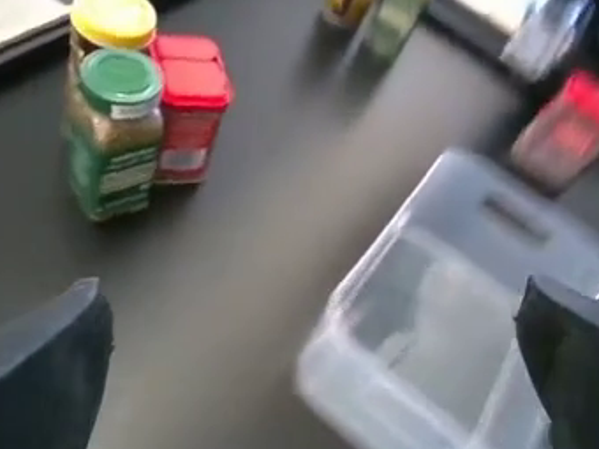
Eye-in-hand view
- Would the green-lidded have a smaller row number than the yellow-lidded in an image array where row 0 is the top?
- No
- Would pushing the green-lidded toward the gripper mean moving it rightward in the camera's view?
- Yes
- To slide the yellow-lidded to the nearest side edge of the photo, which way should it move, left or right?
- Left
